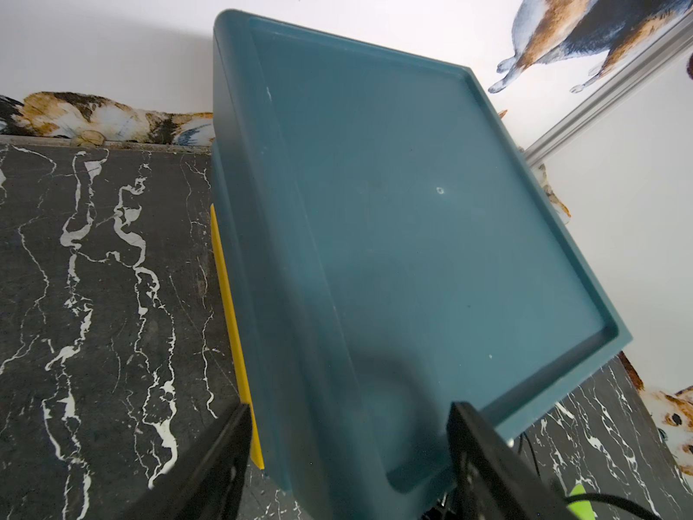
**Say how far the spot at x=349, y=203 is from the spot at x=195, y=294.
1: 85.4 cm 2: 36.0 cm 3: 55.5 cm 4: 23.4 cm**
4

**Say how far the spot at x=330, y=330 is from the spot at x=416, y=474.
1: 4.8 cm 2: 7.4 cm**
1

**Say how far the spot at x=98, y=481 is from the spot at x=513, y=447.
1: 77.8 cm 2: 23.4 cm 3: 42.7 cm**
3

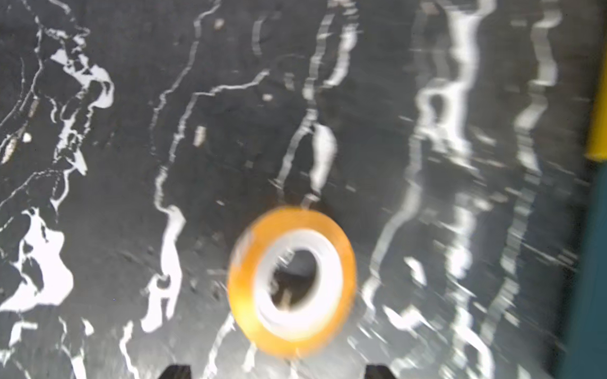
**Say how far the spot at x=261, y=304 is from the spot at x=396, y=129.
1: 9.1 cm 2: 19.4 cm 3: 87.4 cm 4: 41.2 cm**
1

**Say how far the spot at x=45, y=120 is from the spot at x=311, y=333.
1: 21.4 cm 2: 14.2 cm 3: 48.7 cm 4: 32.3 cm**
2

**Say how far the spot at x=555, y=370 is from the spot at x=584, y=280.
1: 1.0 cm 2: 0.5 cm 3: 4.2 cm 4: 2.1 cm**
3

